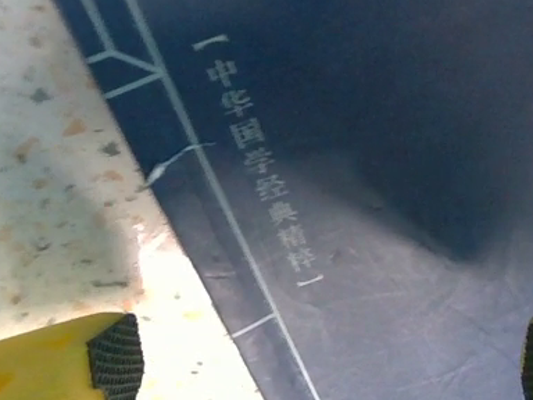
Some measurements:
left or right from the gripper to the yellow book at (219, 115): Not in the image
the book at (432, 159) depth (from camera) (centimetres): 10
